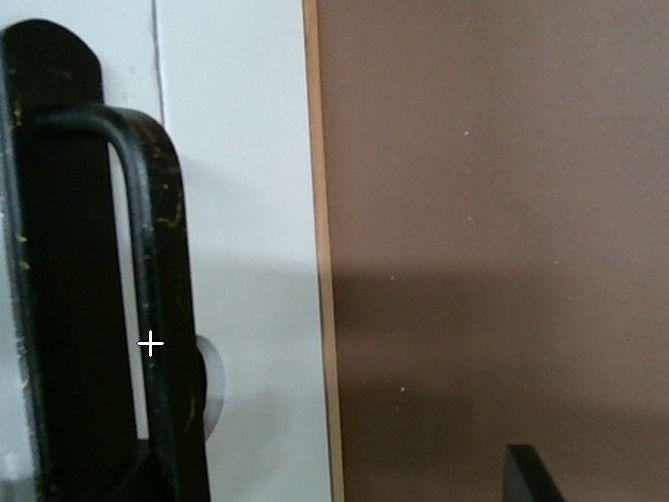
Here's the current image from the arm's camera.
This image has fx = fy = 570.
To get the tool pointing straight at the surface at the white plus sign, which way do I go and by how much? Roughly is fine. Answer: 40 mm left, 46 mm up
